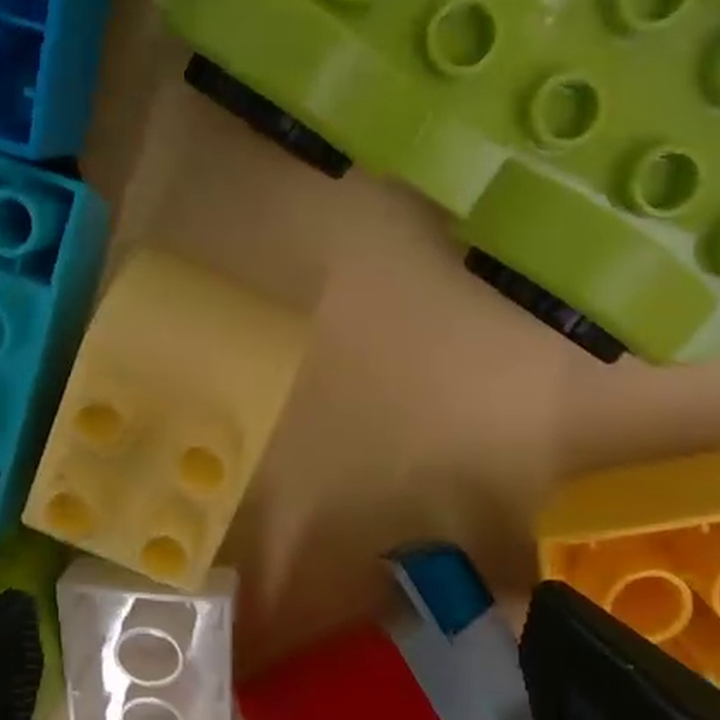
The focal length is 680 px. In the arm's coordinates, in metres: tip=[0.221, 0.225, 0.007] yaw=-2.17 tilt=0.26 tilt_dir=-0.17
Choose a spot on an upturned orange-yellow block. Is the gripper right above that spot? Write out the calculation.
Upturned orange-yellow block: pixel (691, 564)
Where the gripper would land: (298, 514)
Error right in the picture ≈ 0.066 m
Error up in the picture ≈ 0.000 m
Picture right, in the arm's axes = (cos(yaw), sin(yaw)) = (cos(-2.17), sin(-2.17)) = (-0.564, -0.826)
Picture up, in the arm's axes = (-sin(yaw), cos(yaw)) = (0.826, -0.564)
Move = error right × picture right + error up × picture up = 0.066 × (-0.564, -0.826) + 0.000 × (0.826, -0.564) = (-0.037, -0.055) m
New position = tip + move = (0.221, 0.225) + (-0.037, -0.055) = (0.184, 0.170) m
Distance to move = √((-0.037)² + (-0.055)²) = 0.066 m
Lined up (within 0.02 m)? 0.066 ≥ 0.02, so no
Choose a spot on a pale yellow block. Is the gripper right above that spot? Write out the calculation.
Pale yellow block: pixel (176, 393)
Where the gripper would land: (298, 514)
Error right in the picture ≈ -0.018 m
Error up in the picture ≈ 0.029 m
Picture right, in the arm's axes = (cos(yaw), sin(yaw)) = (cos(-2.17), sin(-2.17)) = (-0.564, -0.826)
Picture up, in the arm's axes = (-sin(yaw), cos(yaw)) = (0.826, -0.564)
Move = error right × picture right + error up × picture up = -0.018 × (-0.564, -0.826) + 0.029 × (0.826, -0.564) = (0.034, -0.001) m
New position = tip + move = (0.221, 0.225) + (0.034, -0.001) = (0.255, 0.224) m
Distance to move = √(0.034² + (-0.001)²) = 0.034 m
Lined up (within 0.02 m)? 0.034 ≥ 0.02, so no
